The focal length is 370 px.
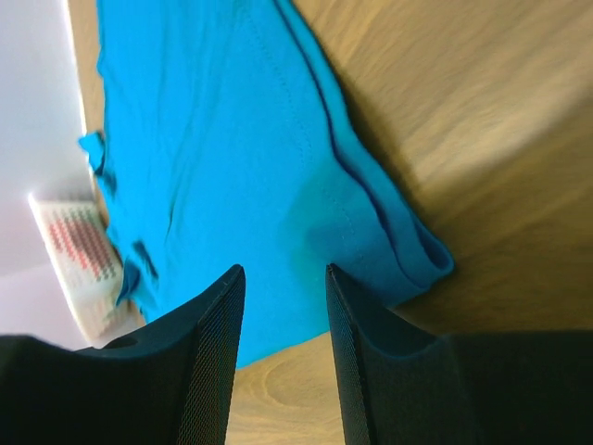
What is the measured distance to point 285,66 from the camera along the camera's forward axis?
132mm

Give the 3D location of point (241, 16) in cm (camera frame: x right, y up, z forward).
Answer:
(-2.2, 8.0, 13.9)

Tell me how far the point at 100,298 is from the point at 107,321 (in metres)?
0.172

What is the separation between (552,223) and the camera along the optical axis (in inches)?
3.13

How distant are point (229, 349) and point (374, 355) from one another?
0.217ft

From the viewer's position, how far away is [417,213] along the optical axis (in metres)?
0.108

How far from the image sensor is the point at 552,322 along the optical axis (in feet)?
0.283

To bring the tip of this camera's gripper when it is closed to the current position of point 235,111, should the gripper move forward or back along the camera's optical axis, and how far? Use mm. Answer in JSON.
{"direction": "forward", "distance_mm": 20}

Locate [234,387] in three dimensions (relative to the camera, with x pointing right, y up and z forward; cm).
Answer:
(-5.9, -15.1, 33.5)

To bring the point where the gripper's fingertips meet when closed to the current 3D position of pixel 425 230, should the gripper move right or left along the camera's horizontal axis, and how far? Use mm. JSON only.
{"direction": "right", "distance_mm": 43}

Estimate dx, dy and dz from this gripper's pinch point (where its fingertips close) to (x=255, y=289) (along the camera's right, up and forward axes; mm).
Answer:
(-20, -20, 70)

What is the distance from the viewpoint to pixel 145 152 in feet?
1.012

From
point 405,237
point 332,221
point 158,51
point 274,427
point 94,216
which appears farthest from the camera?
point 94,216

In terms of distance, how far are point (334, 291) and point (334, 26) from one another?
3.30 inches

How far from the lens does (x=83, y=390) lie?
0.046m

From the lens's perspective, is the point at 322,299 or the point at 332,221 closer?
the point at 332,221

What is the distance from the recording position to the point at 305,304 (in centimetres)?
17.8

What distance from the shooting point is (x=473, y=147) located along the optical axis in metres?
0.088

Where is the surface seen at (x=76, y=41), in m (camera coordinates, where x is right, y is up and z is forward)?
(-0.265, 0.218, 0.427)

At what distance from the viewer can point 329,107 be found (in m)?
0.120

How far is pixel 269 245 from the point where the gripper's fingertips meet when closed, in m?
0.039

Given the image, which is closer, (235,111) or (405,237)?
(405,237)

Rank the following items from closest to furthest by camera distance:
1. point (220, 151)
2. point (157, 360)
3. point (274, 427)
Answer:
point (157, 360) → point (220, 151) → point (274, 427)

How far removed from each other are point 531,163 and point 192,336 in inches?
3.30

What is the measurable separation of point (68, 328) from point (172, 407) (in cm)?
102.4

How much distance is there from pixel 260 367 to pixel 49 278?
0.909m

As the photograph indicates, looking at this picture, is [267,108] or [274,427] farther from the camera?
[274,427]
